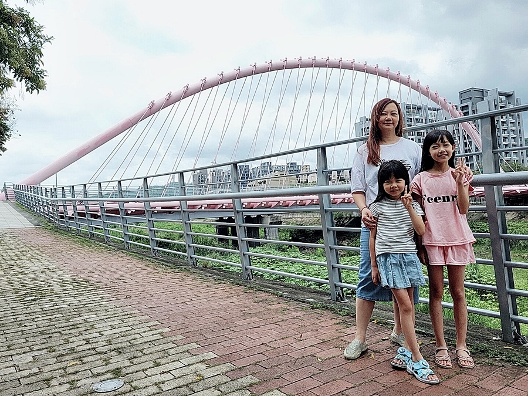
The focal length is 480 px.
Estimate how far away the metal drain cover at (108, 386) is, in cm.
272.7
